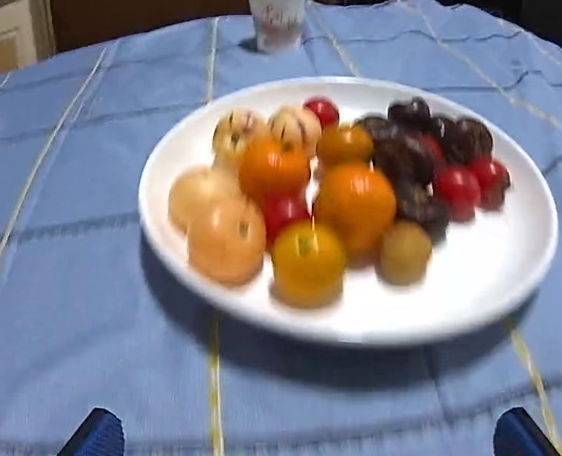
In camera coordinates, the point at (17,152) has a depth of 395 millimetres.
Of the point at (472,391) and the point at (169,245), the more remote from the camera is the point at (169,245).
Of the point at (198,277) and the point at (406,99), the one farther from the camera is the point at (406,99).
